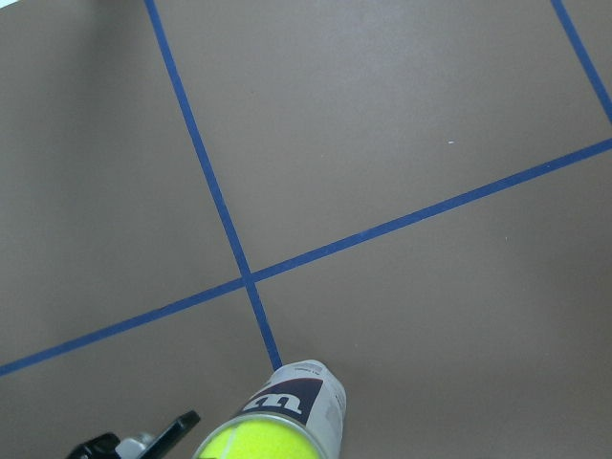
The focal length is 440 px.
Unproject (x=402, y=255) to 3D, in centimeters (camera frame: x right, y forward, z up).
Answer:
(9.4, 43.5, -2.7)

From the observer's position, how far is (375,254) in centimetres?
43.7

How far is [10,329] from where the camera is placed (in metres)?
0.467

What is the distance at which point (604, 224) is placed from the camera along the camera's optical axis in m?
0.419

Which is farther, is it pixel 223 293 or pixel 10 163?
pixel 10 163

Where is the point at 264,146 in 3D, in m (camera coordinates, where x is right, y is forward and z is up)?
(-0.044, 0.461, 0.085)

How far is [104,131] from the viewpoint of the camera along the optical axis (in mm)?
481

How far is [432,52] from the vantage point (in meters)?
0.454

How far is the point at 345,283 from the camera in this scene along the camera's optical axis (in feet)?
1.434

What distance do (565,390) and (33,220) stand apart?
0.563 metres

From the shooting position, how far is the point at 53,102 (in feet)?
1.609

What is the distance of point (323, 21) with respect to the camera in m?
0.469

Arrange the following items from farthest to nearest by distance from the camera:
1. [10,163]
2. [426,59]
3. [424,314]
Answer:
[10,163] → [426,59] → [424,314]

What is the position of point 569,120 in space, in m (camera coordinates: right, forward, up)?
(0.259, 0.432, 0.105)

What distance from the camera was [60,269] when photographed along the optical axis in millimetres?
468

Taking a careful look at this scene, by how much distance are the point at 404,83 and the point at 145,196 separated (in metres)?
0.295

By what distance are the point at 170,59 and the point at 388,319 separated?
36.0cm

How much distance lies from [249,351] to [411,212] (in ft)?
0.698

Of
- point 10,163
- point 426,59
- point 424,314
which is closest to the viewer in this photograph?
point 424,314

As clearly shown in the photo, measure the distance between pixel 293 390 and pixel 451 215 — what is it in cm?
22.8

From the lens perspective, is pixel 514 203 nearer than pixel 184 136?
Yes

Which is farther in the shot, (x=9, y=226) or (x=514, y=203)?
(x=9, y=226)

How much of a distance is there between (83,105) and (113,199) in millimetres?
113
